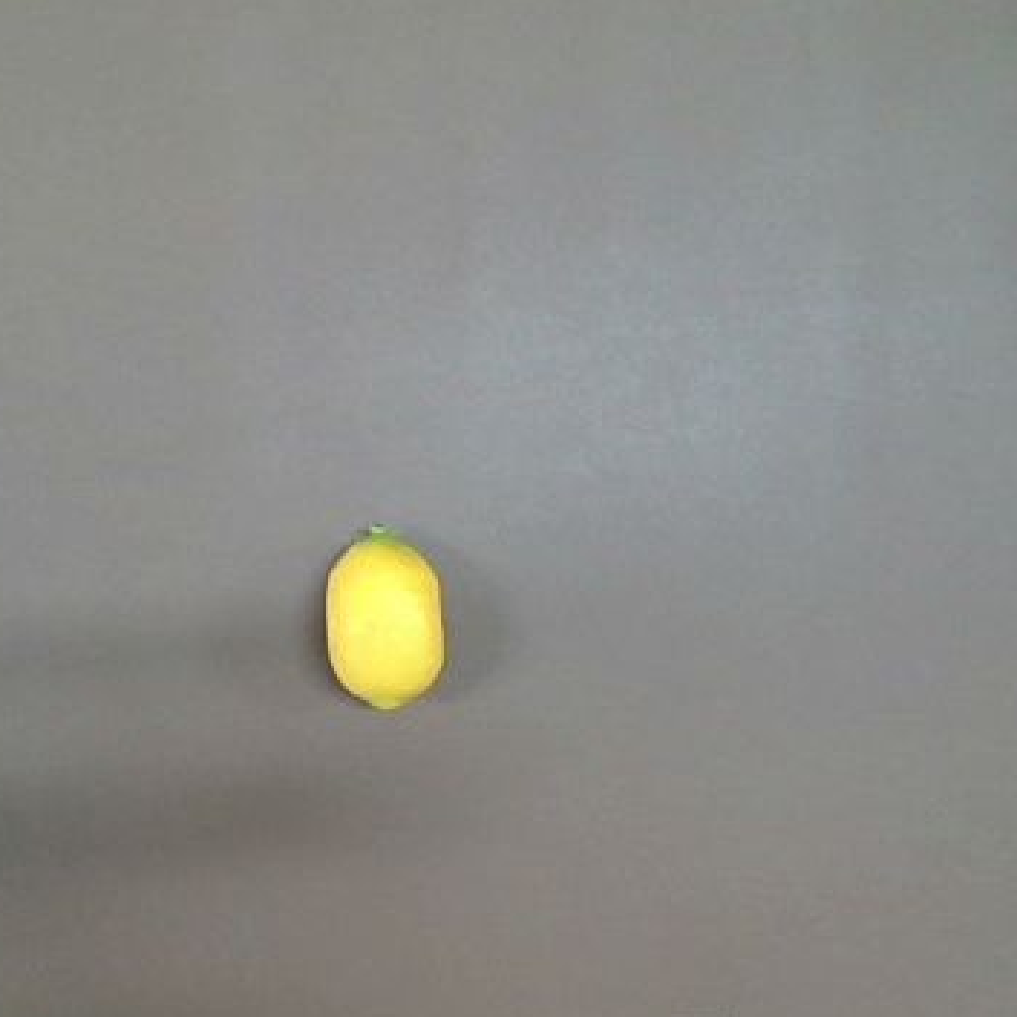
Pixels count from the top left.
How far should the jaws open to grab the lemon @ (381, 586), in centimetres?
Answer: The lemon @ (381, 586) is approximately 5.8 cm in width.
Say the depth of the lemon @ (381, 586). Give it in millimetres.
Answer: From the viewpoint of this photo, the lemon @ (381, 586) is 549 mm away.
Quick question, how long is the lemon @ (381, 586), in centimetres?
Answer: Tip to tip, the lemon @ (381, 586) measures about 9.1 cm.
